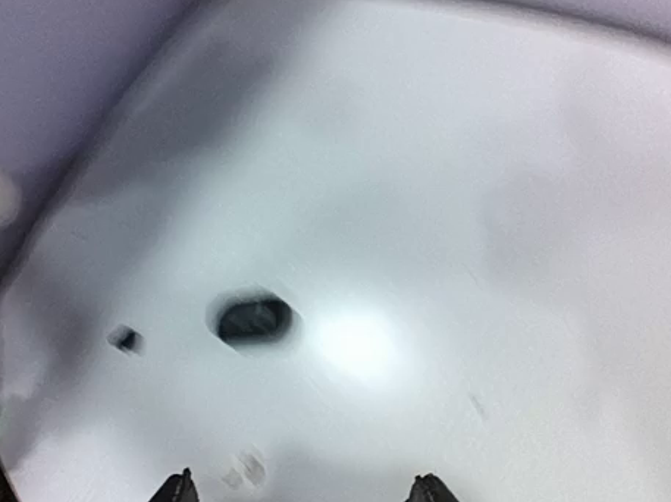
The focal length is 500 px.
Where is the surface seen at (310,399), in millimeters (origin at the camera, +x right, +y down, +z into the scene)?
(-18, 109, 357)

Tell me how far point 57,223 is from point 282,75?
35.9 centimetres

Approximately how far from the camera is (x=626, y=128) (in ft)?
1.120

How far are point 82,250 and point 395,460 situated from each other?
1.450 feet

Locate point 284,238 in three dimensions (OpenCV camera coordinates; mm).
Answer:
(-44, -11, 431)

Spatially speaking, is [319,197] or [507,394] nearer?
[507,394]

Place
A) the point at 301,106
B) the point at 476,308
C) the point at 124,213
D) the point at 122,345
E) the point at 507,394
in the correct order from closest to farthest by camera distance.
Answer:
the point at 507,394 → the point at 476,308 → the point at 122,345 → the point at 301,106 → the point at 124,213

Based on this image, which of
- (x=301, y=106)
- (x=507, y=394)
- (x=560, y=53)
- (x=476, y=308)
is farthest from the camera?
(x=301, y=106)

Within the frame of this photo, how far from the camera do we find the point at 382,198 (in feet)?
1.334

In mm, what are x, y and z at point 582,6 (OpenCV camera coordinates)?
(241, -232, 405)

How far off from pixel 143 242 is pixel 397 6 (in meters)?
0.379

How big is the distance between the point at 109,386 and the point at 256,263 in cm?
19.4

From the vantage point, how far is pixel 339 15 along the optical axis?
21.24 inches

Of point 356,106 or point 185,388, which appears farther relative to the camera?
point 356,106

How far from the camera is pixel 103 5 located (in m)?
0.617

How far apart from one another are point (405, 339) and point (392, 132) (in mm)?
186

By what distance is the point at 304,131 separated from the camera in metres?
0.478

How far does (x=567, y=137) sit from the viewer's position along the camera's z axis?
360mm

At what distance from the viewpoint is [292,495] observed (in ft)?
1.078

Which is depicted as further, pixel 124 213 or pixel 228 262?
pixel 124 213

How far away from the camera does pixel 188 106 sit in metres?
0.583

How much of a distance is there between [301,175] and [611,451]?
33.9cm

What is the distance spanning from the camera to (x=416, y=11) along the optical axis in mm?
492
